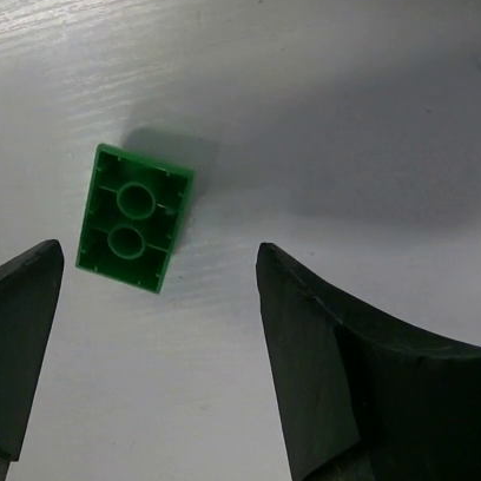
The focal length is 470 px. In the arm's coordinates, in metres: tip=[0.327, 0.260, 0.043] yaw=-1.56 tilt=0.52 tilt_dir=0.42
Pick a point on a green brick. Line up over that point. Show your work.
Green brick: pixel (134, 217)
Going straight down, the gripper lands at: (162, 246)
Error right in the picture ≈ -0.008 m
Error up in the picture ≈ 0.011 m
Picture right, in the arm's axes = (cos(yaw), sin(yaw)) = (cos(-1.56), sin(-1.56)) = (0.011, -1.000)
Picture up, in the arm's axes = (-sin(yaw), cos(yaw)) = (1.000, 0.011)
Move = error right × picture right + error up × picture up = -0.008 × (0.011, -1.000) + 0.011 × (1.000, 0.011) = (0.011, 0.008) m
New position = tip + move = (0.327, 0.260) + (0.011, 0.008) = (0.338, 0.268) m
Distance to move = √(0.011² + 0.008²) = 0.014 m
Lined up already (within 0.02 m)? 0.014 < 0.02, so yes
